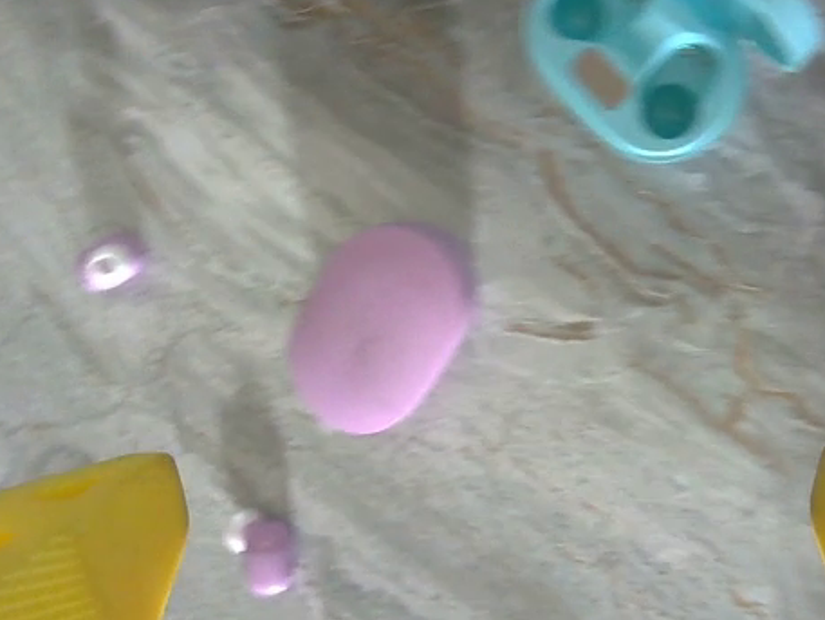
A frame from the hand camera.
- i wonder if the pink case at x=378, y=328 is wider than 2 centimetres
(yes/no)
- Yes.
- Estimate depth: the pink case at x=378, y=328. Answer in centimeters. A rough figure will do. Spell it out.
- Eighteen centimetres.
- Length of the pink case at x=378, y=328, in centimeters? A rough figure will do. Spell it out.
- Six centimetres.
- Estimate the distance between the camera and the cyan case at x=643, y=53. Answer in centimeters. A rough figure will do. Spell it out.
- Seventeen centimetres.
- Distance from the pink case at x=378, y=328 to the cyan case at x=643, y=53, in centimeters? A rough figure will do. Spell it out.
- Ten centimetres.
